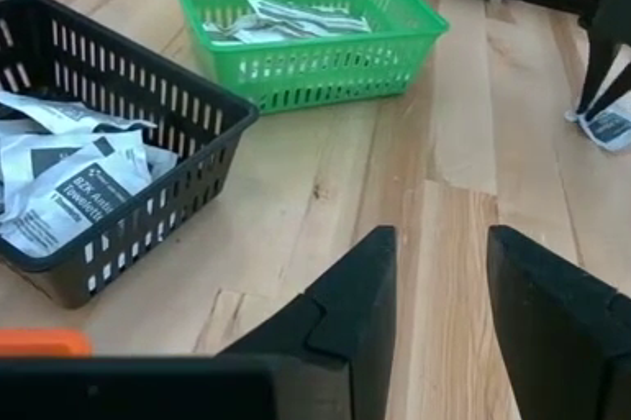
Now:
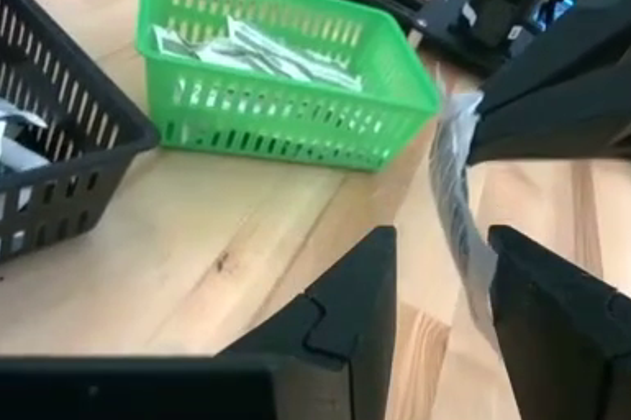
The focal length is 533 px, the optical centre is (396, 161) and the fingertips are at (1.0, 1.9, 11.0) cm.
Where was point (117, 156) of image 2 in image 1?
[233, 134]
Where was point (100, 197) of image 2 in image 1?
[225, 166]
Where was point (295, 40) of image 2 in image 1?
[301, 0]
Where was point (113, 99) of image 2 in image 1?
[214, 92]
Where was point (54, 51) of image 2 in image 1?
[148, 67]
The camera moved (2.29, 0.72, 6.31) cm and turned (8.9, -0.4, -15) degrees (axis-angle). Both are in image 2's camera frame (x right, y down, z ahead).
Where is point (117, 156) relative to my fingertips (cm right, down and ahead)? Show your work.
In image 1: (233, 134)
Lens distortion: small
Without the rotation = (233, 134) rotated by (-8.9, 0.4, 15) degrees = (239, 175)
Disparity in x = 239 − 117 = 122 px
Pixels from centre = 239 − 396 = -157 px
Depth = (focal length × move right − pixels from centre × move ahead) / disparity = (533 × 2.29 − (-157) × 6.31) / 122 = (1220.57 − (-990.67)) / 122 = 2211.24 / 122 = 18.1 cm
Right of the camera = (x − centre x) × depth / focal length = (117 − 396) × 18.1 / 533 = -9.5 cm
Down from the camera = (y − centre y) × depth / focal length = (156 − 161) × 18.1 / 533 = -0.2 cm
Offset = (right, down, depth) − fingertips = (-9.5, -0.2, 18.1) − (1.0, 1.9, 11.0) = (-10.5, -2.1, 7.1) cm
Between the fingers? no
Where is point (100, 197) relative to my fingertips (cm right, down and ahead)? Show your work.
In image 1: (225, 166)
Lens distortion: small
Without the rotation = (225, 166) rotated by (-8.9, 0.4, 15) degrees = (222, 204)
Disparity in x = 222 − 100 = 122 px
Pixels from centre = 222 − 396 = -174 px
Depth = (focal length × move right − pixels from centre × move ahead) / disparity = (533 × 2.29 − (-174) × 6.31) / 122 = (1220.57 − (-1097.94)) / 122 = 2318.51 / 122 = 19.0 cm
Right of the camera = (x − centre x) × depth / focal length = (100 − 396) × 19.0 / 533 = -10.6 cm
Down from the camera = (y − centre y) × depth / focal length = (197 − 161) × 19.0 / 533 = 1.3 cm
Offset = (right, down, depth) − fingertips = (-10.6, 1.3, 19.0) − (1.0, 1.9, 11.0) = (-11.6, -0.6, 8.0) cm
Between the fingers? no
